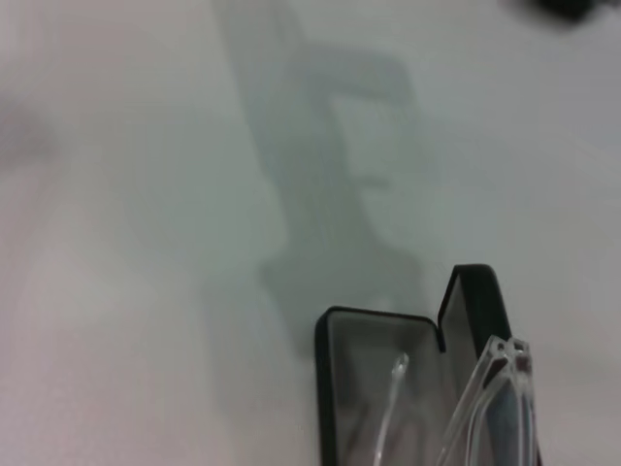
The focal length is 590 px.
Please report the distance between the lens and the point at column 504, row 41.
Roughly 50.2 centimetres.

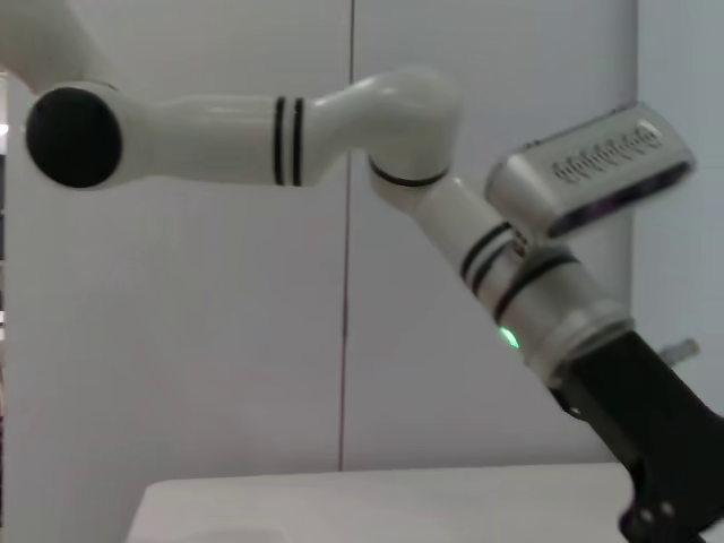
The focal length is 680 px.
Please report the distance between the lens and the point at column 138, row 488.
Roughly 73.2 centimetres.

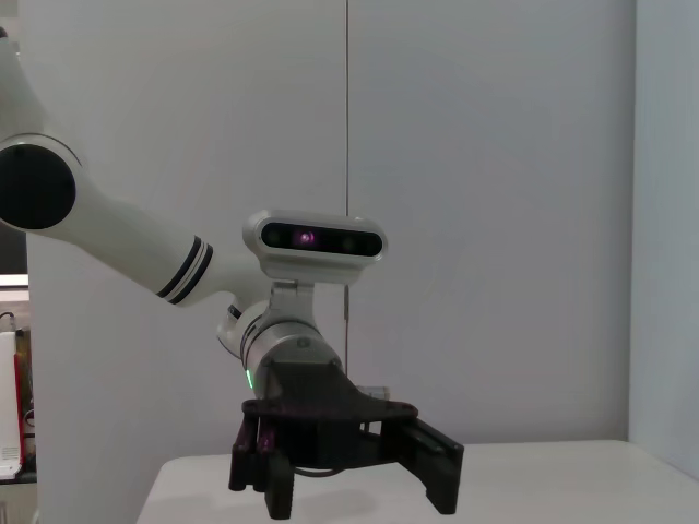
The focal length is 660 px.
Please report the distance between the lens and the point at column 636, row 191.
Roughly 80.2 centimetres.

